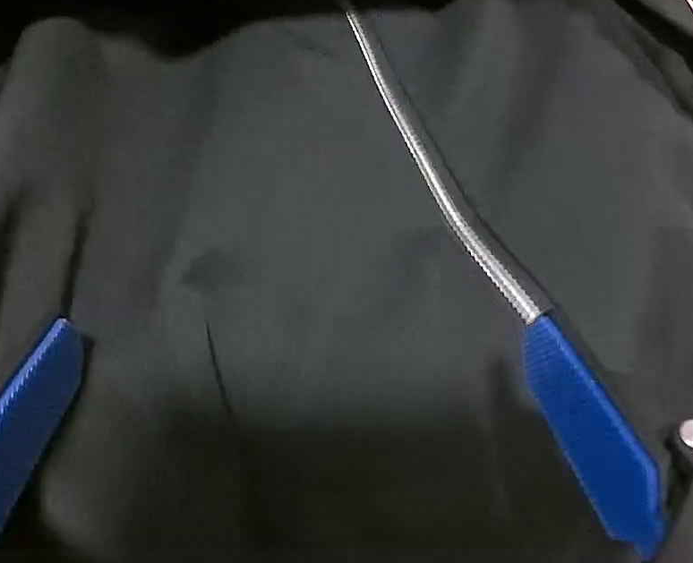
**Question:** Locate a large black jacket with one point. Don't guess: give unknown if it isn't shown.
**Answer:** 216,98

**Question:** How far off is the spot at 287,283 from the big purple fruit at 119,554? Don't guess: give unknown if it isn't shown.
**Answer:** unknown

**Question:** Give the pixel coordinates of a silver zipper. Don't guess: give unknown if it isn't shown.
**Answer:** 422,152

